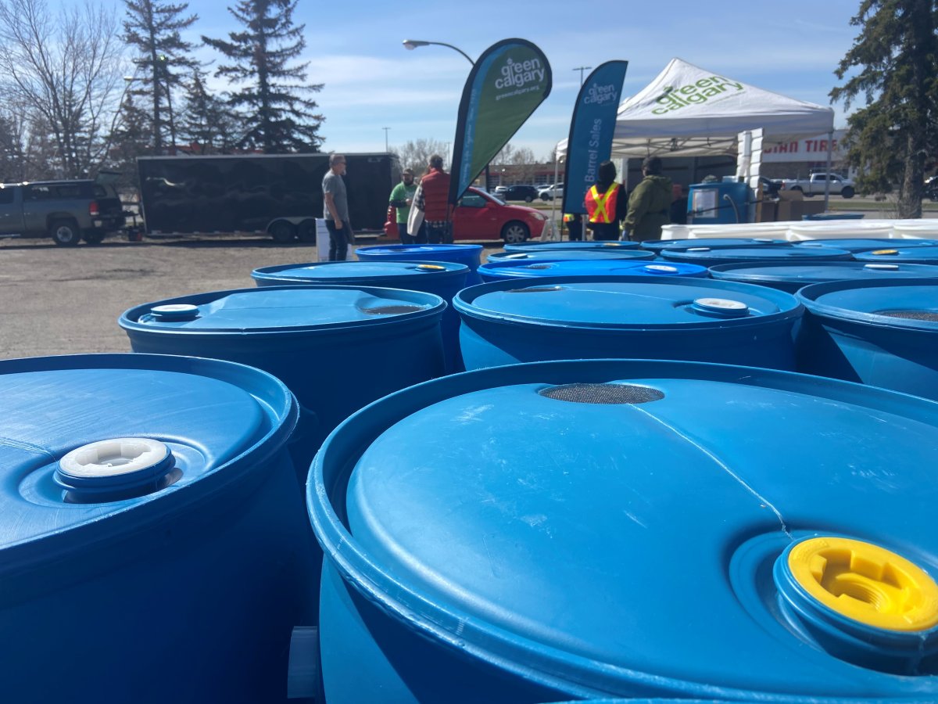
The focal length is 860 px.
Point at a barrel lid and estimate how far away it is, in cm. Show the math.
Pixel: (624, 301)
Endpoints: (453, 301), (799, 307)
Span in the image = √((799 − 453)² + (307 − 301)²) = 346 px
True span ≈ 60.6 cm
Distance = focal length × true span ÷ span in the image = 860 × 60.6 ÷ 346 = 150.6 cm
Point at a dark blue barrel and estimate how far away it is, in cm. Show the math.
Pixel: (628, 321)
Endpoints: (461, 315), (796, 321)
Span in the image = √((796 − 461)² + (321 − 315)²) = 335 px
True span ≈ 55.5 cm
Distance = focal length × true span ÷ span in the image = 860 × 55.5 ÷ 335 = 142.5 cm
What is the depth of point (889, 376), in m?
1.376
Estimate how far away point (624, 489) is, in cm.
113.7
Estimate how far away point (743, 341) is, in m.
1.395
